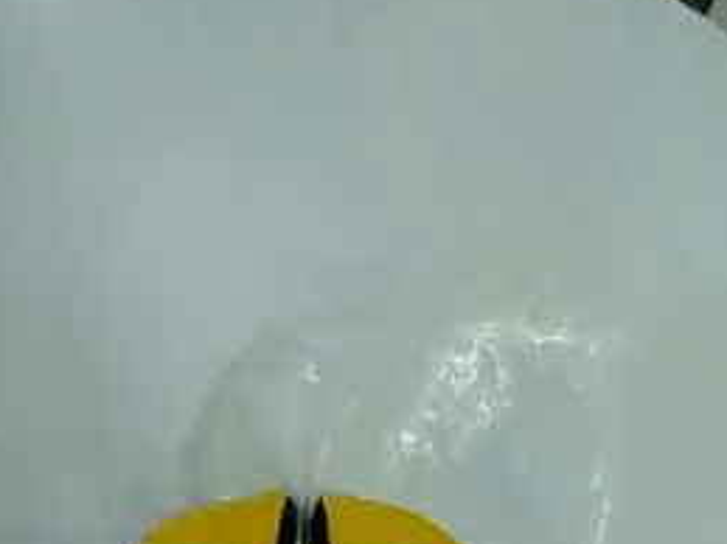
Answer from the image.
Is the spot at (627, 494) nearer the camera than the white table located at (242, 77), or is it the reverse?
the spot at (627, 494)

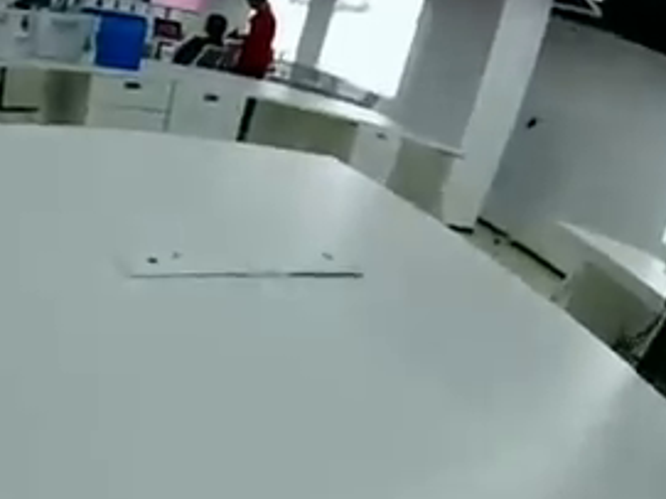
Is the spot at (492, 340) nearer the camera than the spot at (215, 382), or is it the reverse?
the spot at (215, 382)

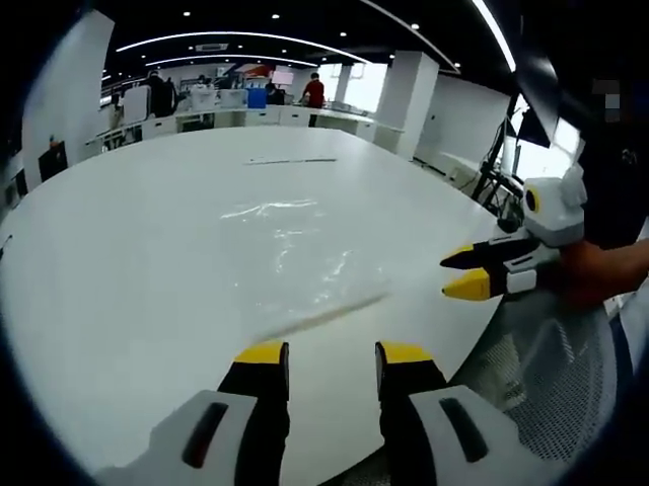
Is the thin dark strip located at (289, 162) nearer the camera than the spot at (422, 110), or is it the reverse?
the thin dark strip located at (289, 162)

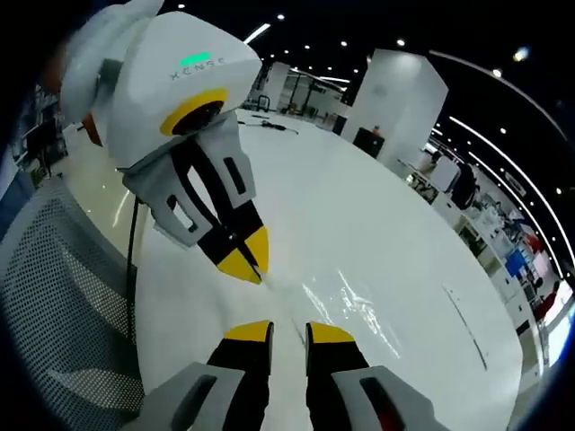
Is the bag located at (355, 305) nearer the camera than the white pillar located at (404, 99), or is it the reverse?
the bag

